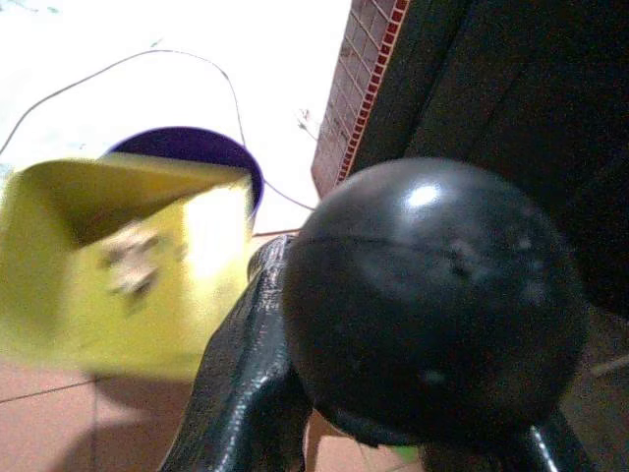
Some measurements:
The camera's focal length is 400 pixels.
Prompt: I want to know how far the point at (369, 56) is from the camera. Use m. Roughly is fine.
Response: Around 0.74 m.

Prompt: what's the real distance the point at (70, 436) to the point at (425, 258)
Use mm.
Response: Around 873 mm.

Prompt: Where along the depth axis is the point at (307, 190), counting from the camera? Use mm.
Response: Around 1111 mm.

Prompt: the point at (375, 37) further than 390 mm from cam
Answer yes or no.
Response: Yes.

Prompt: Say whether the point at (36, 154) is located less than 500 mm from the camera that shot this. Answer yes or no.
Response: No.

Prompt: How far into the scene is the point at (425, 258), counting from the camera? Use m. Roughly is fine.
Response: Around 0.07 m.

